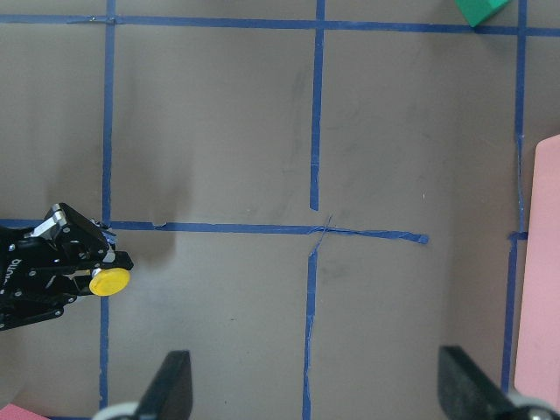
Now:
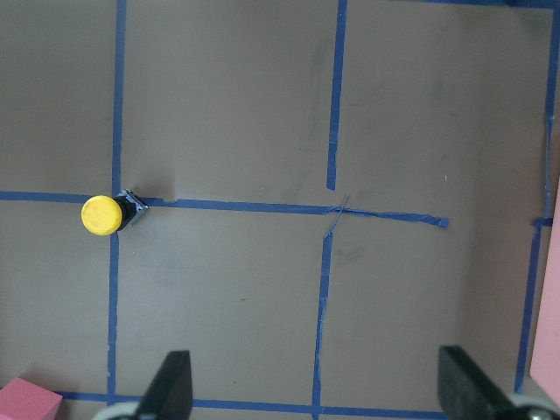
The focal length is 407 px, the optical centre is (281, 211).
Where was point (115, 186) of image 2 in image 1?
[105, 212]
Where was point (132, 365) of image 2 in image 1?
[123, 388]
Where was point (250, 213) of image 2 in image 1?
[237, 234]
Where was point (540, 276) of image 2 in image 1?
[519, 289]
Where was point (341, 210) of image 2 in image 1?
[325, 229]
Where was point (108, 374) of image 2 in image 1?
[100, 397]
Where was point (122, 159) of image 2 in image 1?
[112, 186]
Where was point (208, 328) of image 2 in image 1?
[198, 349]
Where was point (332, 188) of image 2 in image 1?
[316, 208]
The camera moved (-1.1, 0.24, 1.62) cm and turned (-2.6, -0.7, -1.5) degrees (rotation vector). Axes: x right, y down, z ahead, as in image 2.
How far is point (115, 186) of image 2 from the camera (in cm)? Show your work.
In image 1: (105, 212)
Lens distortion: small
With the camera's turn undone = (105, 212) rotated by (2.6, 0.7, 1.5) degrees = (111, 189)
Shift in x = 111 - 115 = -4 px, too small to triangulate
Depth ~ 45.8 cm
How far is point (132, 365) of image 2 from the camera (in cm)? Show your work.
In image 1: (123, 388)
Lens distortion: small
With the camera's turn undone = (123, 388) rotated by (2.6, 0.7, 1.5) degrees = (127, 362)
Shift in x = 127 - 132 = -5 px, too small to triangulate
Depth ~ 48.0 cm
